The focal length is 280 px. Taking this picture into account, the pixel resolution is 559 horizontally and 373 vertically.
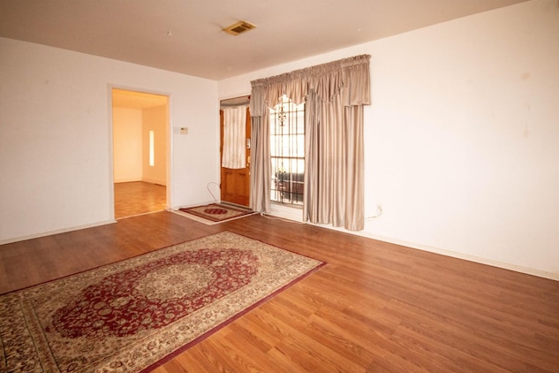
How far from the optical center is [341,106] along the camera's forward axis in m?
4.13

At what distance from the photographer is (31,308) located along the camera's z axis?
223 cm

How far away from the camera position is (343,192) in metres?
4.19

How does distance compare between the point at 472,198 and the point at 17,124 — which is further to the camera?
the point at 17,124

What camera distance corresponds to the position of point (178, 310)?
2225 millimetres

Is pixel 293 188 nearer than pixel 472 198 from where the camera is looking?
No

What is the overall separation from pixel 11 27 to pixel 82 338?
3.83 meters

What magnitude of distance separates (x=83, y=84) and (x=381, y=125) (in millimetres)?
4624

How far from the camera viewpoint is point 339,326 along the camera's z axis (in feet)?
6.70

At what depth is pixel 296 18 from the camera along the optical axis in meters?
3.15

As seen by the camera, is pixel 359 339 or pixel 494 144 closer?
pixel 359 339

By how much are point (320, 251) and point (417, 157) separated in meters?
1.74

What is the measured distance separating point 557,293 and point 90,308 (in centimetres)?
407

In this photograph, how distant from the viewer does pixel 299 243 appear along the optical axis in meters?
3.83

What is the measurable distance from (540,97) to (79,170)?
19.9 feet

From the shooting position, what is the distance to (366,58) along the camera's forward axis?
383 centimetres

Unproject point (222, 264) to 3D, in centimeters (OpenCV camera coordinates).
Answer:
(-64, 88, 310)

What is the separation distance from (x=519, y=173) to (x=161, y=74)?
5.73m

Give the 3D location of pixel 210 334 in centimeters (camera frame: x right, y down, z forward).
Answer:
(-48, 104, 195)

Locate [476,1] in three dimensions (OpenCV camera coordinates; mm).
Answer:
(1979, -1858, 2783)

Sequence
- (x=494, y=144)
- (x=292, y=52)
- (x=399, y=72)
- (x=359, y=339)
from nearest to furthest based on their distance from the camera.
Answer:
(x=359, y=339)
(x=494, y=144)
(x=399, y=72)
(x=292, y=52)

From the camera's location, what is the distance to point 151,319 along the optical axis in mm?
2106

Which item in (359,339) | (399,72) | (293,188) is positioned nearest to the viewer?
(359,339)
